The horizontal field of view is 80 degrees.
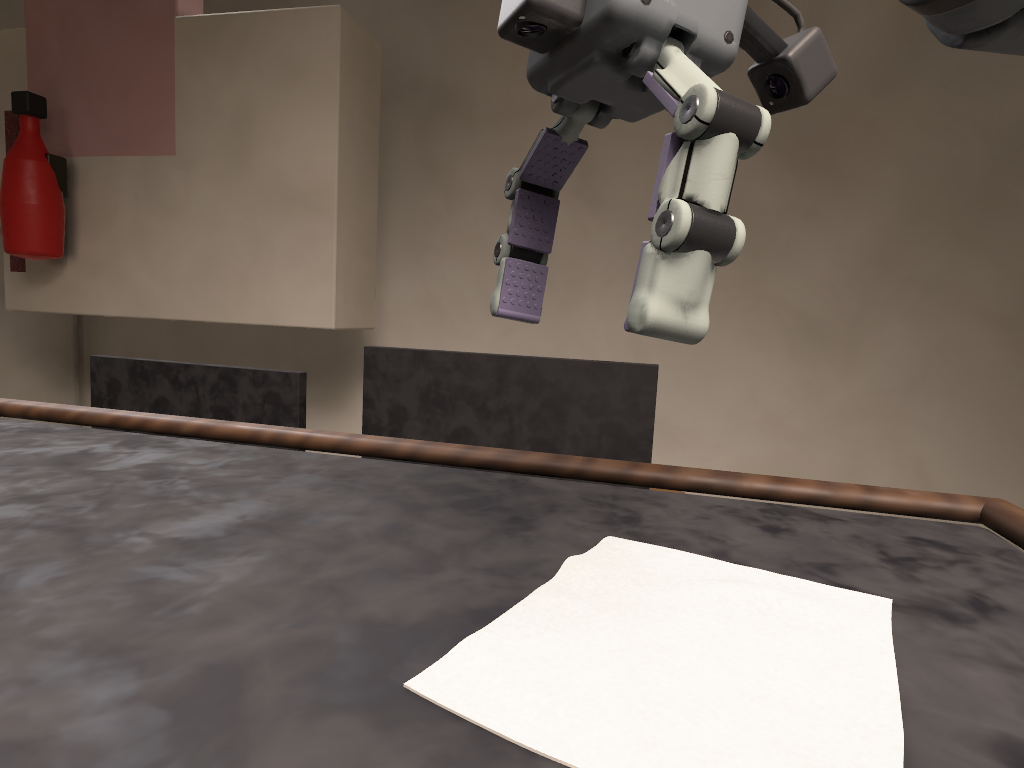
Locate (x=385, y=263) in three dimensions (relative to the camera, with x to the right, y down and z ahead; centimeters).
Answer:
(-58.6, -55.8, 284.3)

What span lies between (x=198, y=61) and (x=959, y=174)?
2.821 metres

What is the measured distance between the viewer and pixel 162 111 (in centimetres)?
226.6

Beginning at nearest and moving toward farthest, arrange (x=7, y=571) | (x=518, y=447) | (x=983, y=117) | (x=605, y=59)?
(x=605, y=59) → (x=7, y=571) → (x=518, y=447) → (x=983, y=117)

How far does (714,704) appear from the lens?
9.45 inches

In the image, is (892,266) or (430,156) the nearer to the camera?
(892,266)

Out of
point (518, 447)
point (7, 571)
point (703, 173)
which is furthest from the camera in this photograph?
point (518, 447)

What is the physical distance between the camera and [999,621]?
326 millimetres

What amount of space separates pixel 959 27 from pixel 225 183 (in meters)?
2.360

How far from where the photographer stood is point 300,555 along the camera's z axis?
0.366 m

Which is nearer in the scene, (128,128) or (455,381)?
(455,381)

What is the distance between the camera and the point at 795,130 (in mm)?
2394

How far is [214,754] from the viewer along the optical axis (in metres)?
0.201

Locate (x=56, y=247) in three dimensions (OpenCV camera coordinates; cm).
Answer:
(-173.0, -51.8, 233.0)

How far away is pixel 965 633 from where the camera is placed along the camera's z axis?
311 mm

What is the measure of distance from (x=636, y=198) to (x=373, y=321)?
3.938ft

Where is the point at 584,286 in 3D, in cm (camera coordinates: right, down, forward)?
(31.2, -42.0, 264.0)

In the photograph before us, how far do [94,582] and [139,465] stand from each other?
0.256m

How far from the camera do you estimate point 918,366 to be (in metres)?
2.372

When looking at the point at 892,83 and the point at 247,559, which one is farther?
the point at 892,83

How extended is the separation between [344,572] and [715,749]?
212 mm

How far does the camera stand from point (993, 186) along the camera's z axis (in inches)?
88.95

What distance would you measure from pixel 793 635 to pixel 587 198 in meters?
2.485
